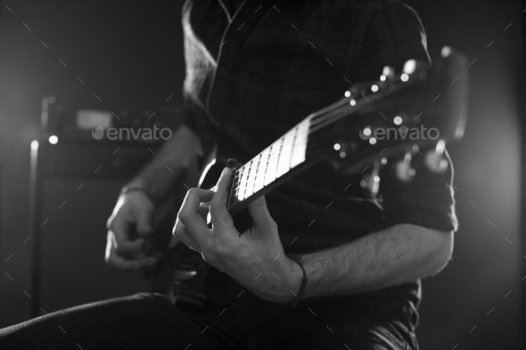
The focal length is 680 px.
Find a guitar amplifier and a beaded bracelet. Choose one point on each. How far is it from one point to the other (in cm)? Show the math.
Guitar amplifier: pixel (78, 218), depth ≈ 202.2 cm
Beaded bracelet: pixel (303, 280), depth ≈ 100.4 cm
Gap in the image plane ≈ 60.8 cm
Depth gap = 202.2 − 100.4 = 101.8 cm
Total distance = √(gap in the image plane² + depth gap²) = √(60.8² + 101.8²) = 118.6 cm
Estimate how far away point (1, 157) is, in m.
2.35
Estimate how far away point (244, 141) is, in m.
1.26
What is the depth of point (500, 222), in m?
1.98
